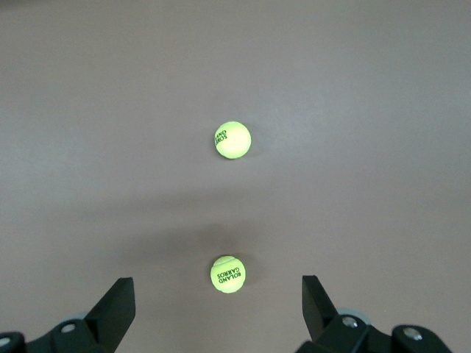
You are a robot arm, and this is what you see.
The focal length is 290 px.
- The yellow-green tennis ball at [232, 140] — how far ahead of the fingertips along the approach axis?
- ~35.0 cm
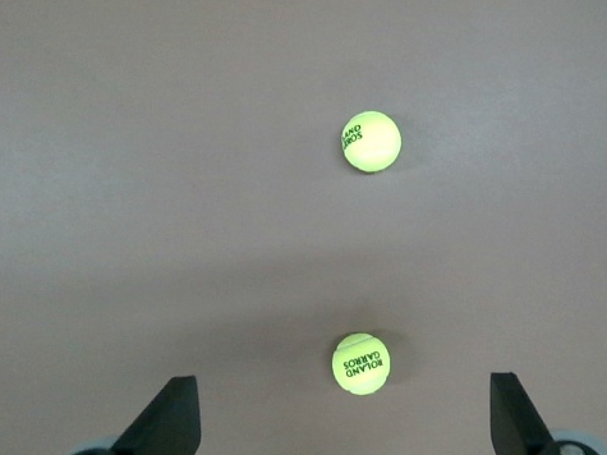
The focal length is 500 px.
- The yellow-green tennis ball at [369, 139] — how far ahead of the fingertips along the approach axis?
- ~38.5 cm
